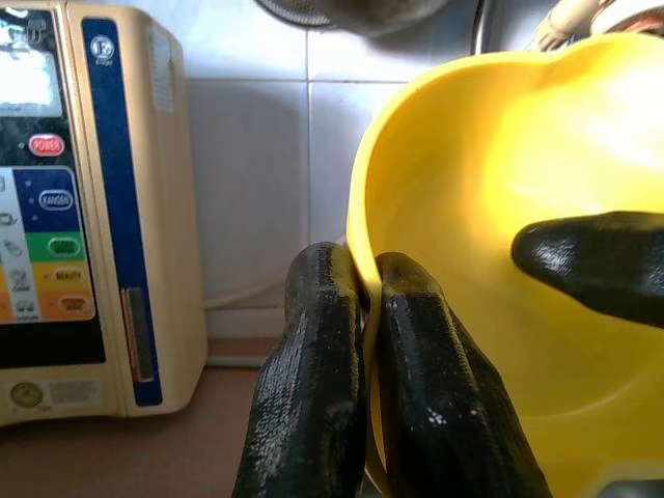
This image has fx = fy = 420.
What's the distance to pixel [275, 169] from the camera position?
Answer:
0.437 m
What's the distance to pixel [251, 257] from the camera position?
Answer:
0.449 m
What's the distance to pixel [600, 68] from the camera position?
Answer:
0.140 m
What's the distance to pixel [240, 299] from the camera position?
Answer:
0.454 m
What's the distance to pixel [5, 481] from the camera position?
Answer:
0.267 m
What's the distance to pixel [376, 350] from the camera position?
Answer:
0.079 m
